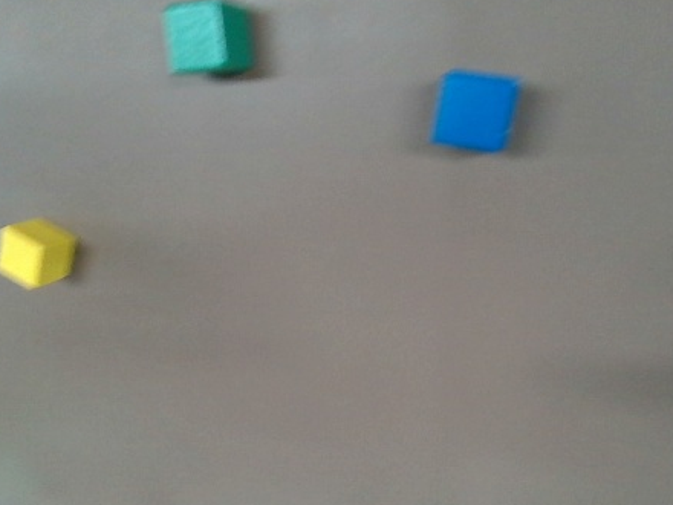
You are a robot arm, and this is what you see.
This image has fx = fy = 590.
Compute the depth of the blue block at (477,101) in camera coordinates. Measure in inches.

16.0 in

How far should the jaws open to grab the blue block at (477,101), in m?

0.050 m

